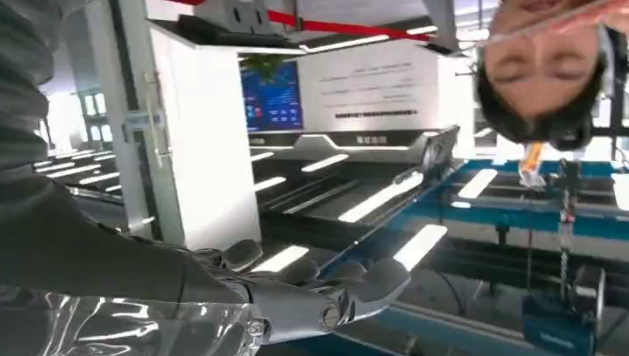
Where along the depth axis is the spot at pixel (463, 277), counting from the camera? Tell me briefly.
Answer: Maybe 3.04 m.
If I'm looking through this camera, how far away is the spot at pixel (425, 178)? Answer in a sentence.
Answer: The spot at pixel (425, 178) sits about 4.80 m away.
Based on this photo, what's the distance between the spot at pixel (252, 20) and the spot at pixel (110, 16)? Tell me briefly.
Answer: Around 2.76 m.
